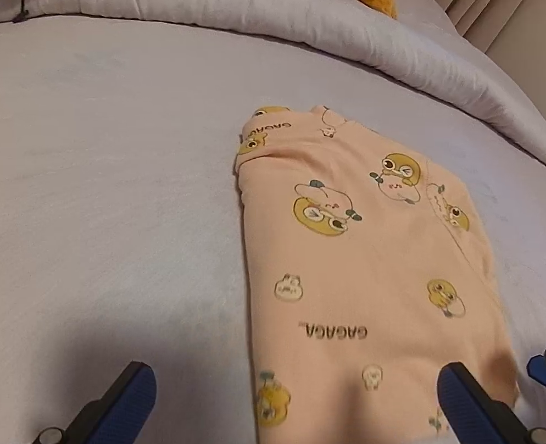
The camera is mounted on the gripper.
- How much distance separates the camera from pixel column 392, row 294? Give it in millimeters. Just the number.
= 168
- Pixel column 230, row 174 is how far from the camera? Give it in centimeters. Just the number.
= 22
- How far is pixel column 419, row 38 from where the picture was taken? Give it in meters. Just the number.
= 0.41
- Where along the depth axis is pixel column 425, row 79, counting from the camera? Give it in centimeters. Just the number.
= 43
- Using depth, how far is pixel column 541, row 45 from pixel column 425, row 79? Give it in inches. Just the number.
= 42
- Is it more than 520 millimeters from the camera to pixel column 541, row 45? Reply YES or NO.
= YES
